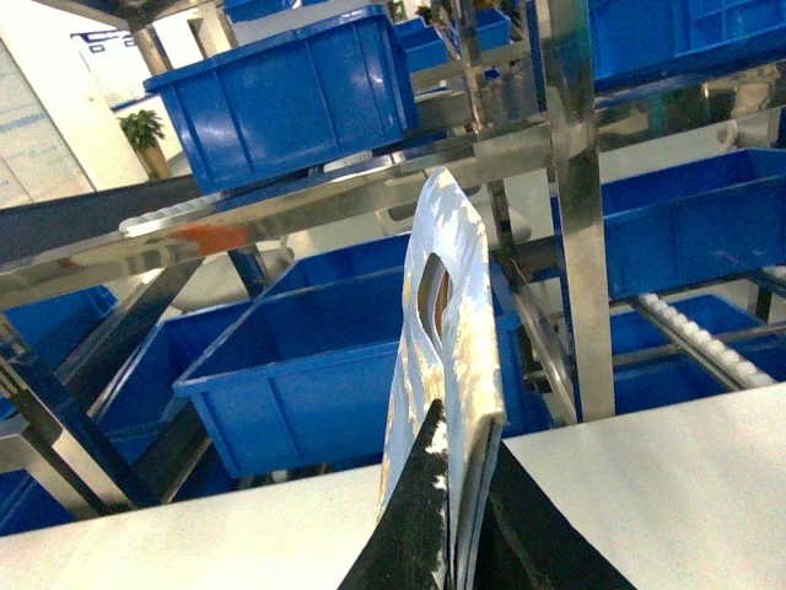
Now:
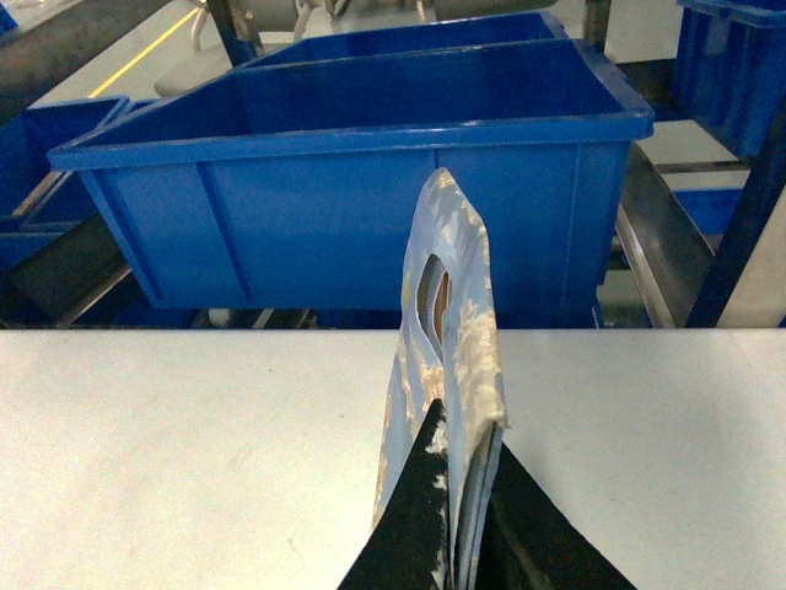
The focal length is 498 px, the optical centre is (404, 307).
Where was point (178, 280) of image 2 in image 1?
[252, 454]
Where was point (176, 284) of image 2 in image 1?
[250, 457]
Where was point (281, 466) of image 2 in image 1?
[349, 554]
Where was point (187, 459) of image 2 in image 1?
[289, 563]
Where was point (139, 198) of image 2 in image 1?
[228, 405]
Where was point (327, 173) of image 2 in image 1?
[347, 372]
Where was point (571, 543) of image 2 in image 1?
on the gripper
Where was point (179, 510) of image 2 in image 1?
out of view
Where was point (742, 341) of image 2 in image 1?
[600, 428]
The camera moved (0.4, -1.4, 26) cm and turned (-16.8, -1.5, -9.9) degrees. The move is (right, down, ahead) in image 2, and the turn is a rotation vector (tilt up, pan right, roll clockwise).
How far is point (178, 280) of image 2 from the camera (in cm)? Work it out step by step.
Match in image 1: (252, 454)
Lens distortion: small
With the camera's turn undone = (252, 454) rotated by (16.8, 1.5, 9.9) degrees = (261, 278)
Parallax in x = 261 − 178 = 83 px
Pixels from centre = 261 − 404 = -143 px
Depth = (focal length × move right − pixels from centre × move ahead) ÷ parallax = (498 × 0.4 − (-143) × 26) ÷ 83 = (199.2 − (-3718)) ÷ 83 = 3917.2 ÷ 83 = 47.2 cm
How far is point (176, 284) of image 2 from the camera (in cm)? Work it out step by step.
Match in image 1: (250, 457)
Lens distortion: small
With the camera's turn undone = (250, 457) rotated by (16.8, 1.5, 9.9) degrees = (259, 281)
Parallax in x = 259 − 176 = 83 px
Pixels from centre = 259 − 404 = -145 px
Depth = (focal length × move right − pixels from centre × move ahead) ÷ parallax = (498 × 0.4 − (-145) × 26) ÷ 83 = (199.2 − (-3770)) ÷ 83 = 3969.2 ÷ 83 = 47.8 cm
